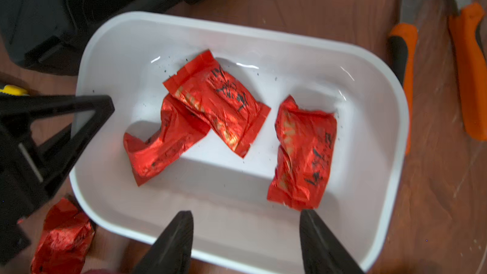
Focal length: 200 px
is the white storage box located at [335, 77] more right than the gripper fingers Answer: Yep.
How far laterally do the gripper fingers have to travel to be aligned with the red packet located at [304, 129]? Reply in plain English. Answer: Just about 5.1 cm right.
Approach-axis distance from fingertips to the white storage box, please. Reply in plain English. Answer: Something like 11.9 cm.
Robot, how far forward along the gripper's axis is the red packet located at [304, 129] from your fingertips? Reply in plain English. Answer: 9.7 cm forward.
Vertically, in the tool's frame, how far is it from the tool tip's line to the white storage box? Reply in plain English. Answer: Nudge it 2.6 cm up.
